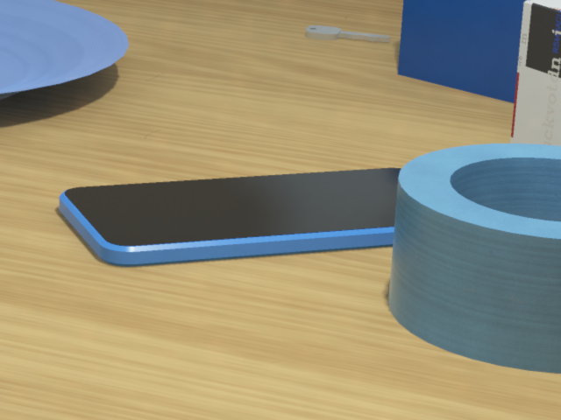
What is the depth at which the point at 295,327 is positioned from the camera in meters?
0.70

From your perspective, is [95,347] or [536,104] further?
[536,104]

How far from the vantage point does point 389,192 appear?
828mm

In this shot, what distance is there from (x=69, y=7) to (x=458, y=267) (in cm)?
44.6

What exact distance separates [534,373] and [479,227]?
53 mm

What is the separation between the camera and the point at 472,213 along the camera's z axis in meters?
0.68

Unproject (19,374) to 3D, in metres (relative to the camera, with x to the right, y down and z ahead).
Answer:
(-0.085, 0.053, 0.648)

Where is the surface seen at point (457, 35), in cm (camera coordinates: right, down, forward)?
(9.1, -9.0, 102.3)

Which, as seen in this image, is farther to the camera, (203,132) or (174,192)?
(203,132)

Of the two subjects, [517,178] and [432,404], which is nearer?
[432,404]

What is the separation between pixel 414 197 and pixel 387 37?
43.6 cm

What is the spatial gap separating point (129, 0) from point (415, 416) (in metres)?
0.60

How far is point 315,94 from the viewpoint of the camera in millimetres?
1005

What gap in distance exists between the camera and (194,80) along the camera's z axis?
3.333ft

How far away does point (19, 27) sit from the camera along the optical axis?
3.467 feet

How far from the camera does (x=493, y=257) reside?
668mm

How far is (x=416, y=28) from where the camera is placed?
1.04m
